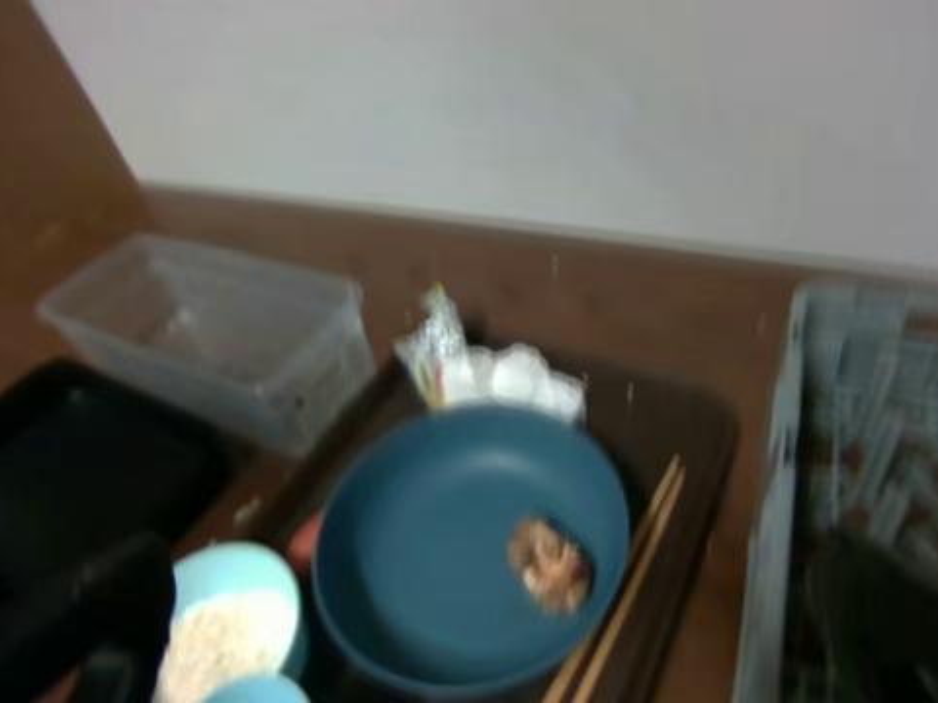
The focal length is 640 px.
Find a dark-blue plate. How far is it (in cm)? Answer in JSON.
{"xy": [440, 625], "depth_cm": 40.4}
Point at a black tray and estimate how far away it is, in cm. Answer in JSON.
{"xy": [79, 465], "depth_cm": 56.2}
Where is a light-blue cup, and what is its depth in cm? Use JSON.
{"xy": [235, 567], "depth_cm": 41.5}
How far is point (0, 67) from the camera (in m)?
0.834
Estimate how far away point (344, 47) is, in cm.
67.5
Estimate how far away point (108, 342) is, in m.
0.544
